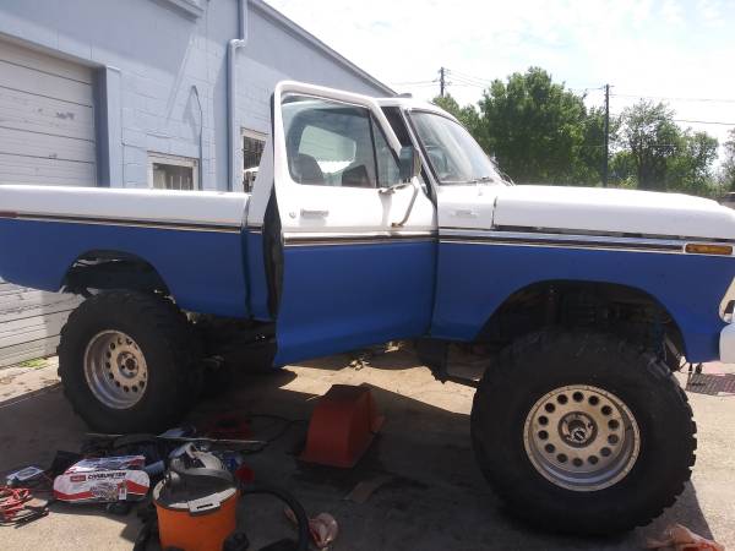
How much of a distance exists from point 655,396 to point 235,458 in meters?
2.32

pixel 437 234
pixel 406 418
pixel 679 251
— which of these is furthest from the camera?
pixel 406 418

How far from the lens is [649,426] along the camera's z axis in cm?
304

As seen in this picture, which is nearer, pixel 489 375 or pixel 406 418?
pixel 489 375

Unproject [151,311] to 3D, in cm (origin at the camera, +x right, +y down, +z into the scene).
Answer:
(-140, 23, 400)

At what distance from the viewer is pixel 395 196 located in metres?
3.63

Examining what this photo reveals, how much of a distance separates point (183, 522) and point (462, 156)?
2855mm

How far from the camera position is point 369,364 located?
6.12 metres

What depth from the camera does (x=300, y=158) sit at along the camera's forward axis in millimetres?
3582

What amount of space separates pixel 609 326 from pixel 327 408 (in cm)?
180

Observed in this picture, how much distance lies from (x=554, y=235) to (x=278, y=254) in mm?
1538

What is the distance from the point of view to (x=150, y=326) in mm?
3965

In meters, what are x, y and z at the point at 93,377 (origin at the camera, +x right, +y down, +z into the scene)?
(-1.89, 0.71, 4.27)

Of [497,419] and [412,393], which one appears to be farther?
[412,393]

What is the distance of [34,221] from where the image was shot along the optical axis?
424 centimetres

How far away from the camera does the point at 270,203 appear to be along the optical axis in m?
3.62

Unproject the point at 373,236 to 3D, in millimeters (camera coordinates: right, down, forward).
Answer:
(31, -216, 3463)

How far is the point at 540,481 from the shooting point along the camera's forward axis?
318cm

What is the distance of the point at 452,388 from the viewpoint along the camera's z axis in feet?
18.2

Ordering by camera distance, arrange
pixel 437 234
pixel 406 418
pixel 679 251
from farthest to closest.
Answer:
pixel 406 418 → pixel 437 234 → pixel 679 251

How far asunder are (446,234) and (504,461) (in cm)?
126

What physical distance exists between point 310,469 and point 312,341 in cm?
100

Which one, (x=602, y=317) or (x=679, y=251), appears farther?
(x=602, y=317)
